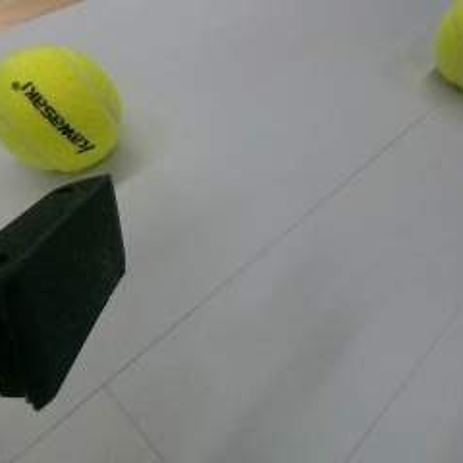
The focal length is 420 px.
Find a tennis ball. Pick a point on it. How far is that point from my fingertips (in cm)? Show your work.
Where the fingertips would meet: pixel (297, 213), depth: about 10.8 cm
Tennis ball: pixel (53, 101), depth: about 20.2 cm
Ahead = object depth - fingertip depth = 20.2 - 10.8 = 9.4 cm
Right of the fingertips: about -11.4 cm
Down from the fingertips: about -5.9 cm
Total distance = sqrt(ahead^2 + right^2 + down^2) = sqrt(9.4^2 + (-11.4)^2 + (-5.9)^2) = 15.9 cm
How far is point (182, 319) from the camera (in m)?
0.194
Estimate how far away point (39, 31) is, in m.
0.333
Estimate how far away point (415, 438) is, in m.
0.168
